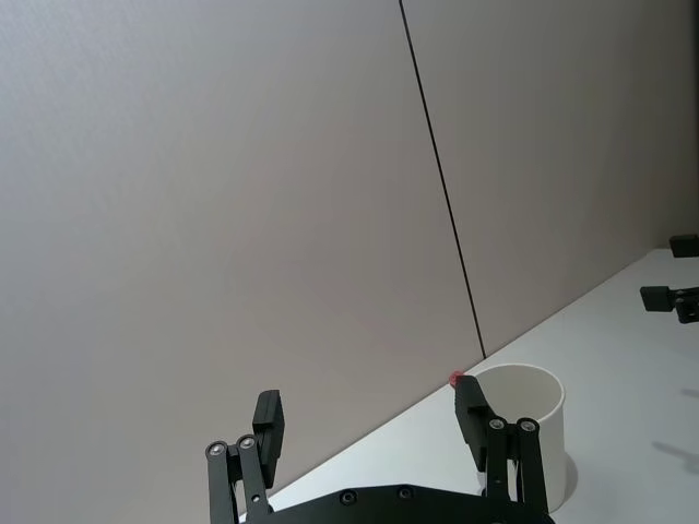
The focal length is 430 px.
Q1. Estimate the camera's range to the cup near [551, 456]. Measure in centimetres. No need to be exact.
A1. About 36 centimetres

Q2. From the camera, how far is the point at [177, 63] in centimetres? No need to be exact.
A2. About 40 centimetres

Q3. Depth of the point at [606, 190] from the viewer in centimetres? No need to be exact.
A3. About 70 centimetres

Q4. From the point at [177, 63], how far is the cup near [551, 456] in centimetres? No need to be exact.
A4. About 48 centimetres

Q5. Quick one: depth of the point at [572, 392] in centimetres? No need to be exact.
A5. About 51 centimetres

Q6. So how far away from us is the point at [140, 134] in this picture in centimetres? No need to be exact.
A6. About 39 centimetres

